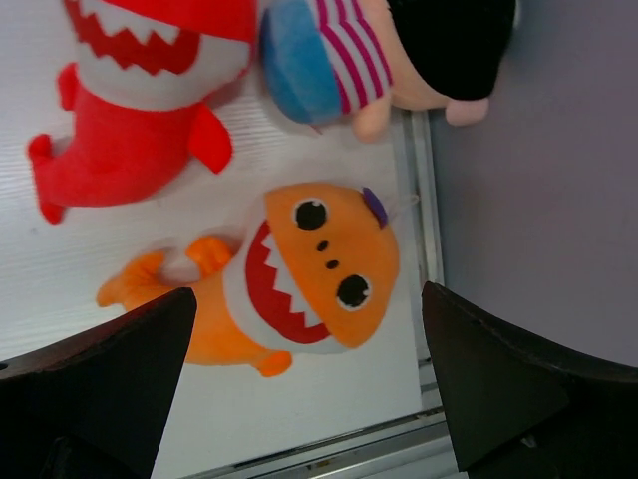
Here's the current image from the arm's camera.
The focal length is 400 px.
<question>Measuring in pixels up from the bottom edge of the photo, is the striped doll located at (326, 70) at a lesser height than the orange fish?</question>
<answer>No</answer>
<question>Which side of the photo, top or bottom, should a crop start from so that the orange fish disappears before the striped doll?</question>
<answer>Bottom</answer>
